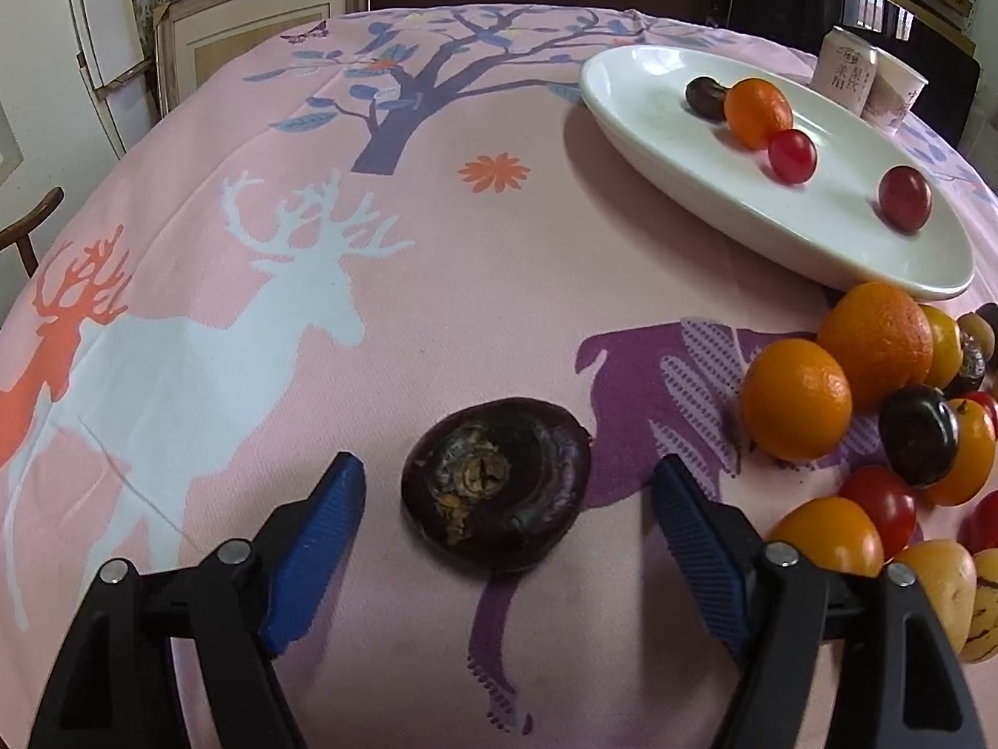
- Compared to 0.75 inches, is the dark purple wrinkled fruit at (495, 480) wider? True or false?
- True
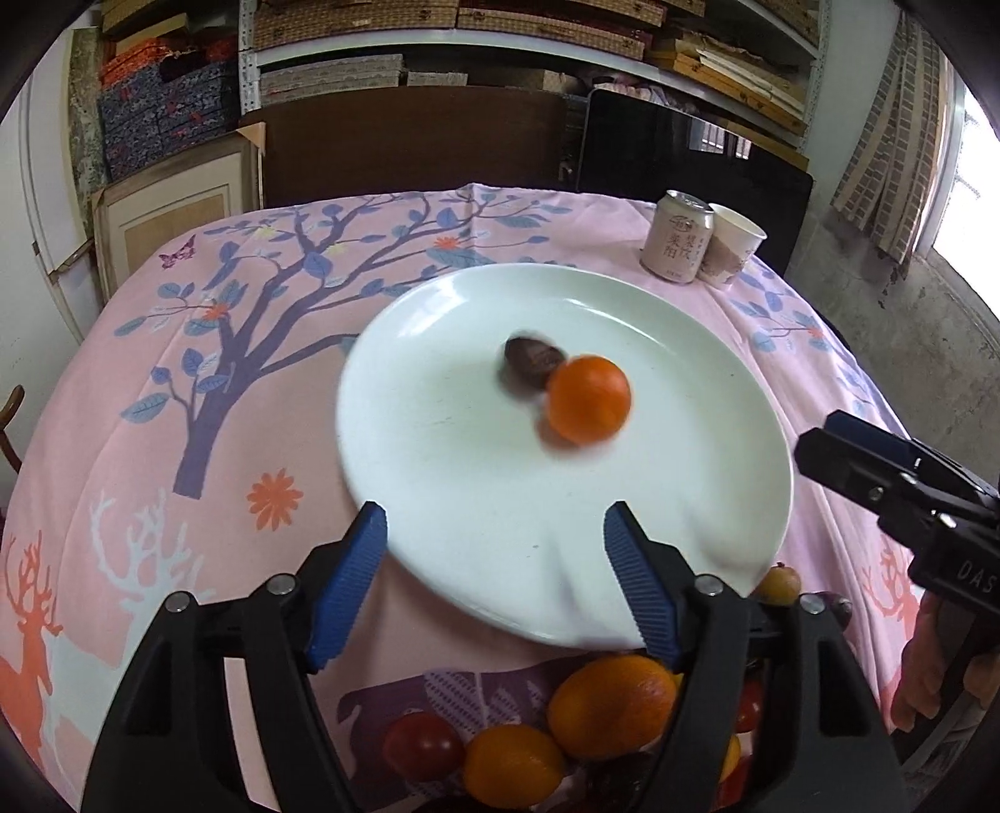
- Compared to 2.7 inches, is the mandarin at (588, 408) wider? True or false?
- False
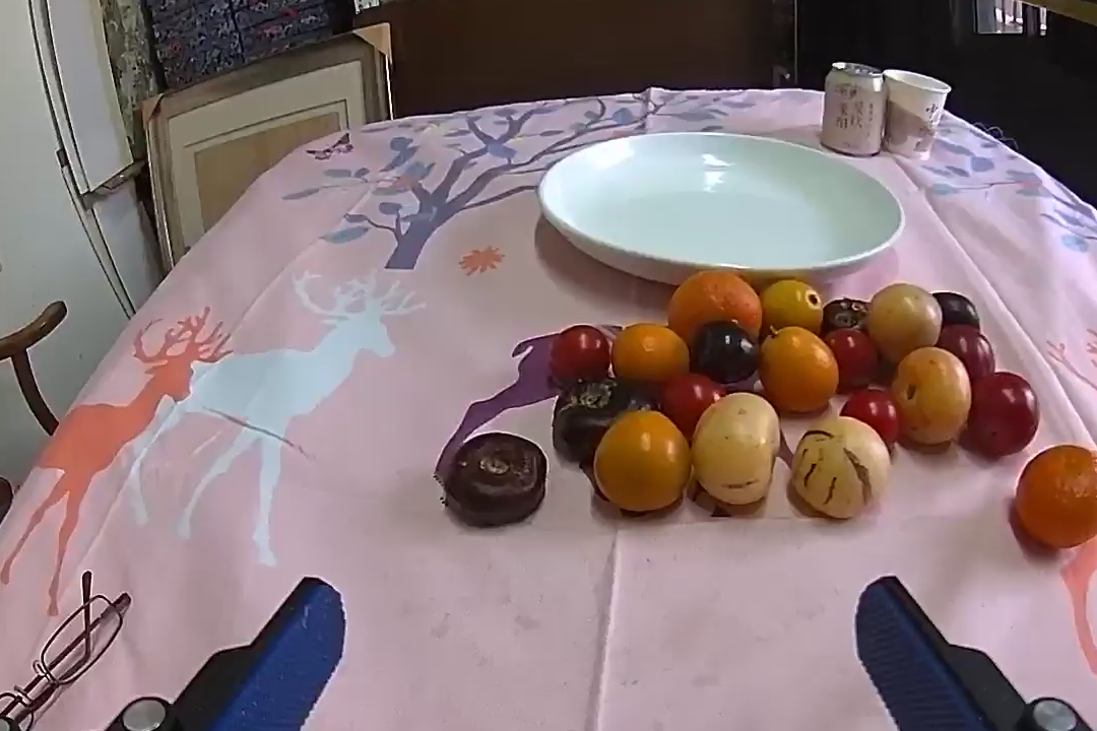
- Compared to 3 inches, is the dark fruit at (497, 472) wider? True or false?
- False
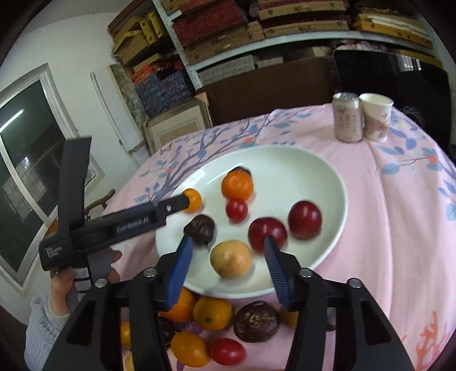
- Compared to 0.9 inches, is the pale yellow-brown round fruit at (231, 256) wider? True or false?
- True
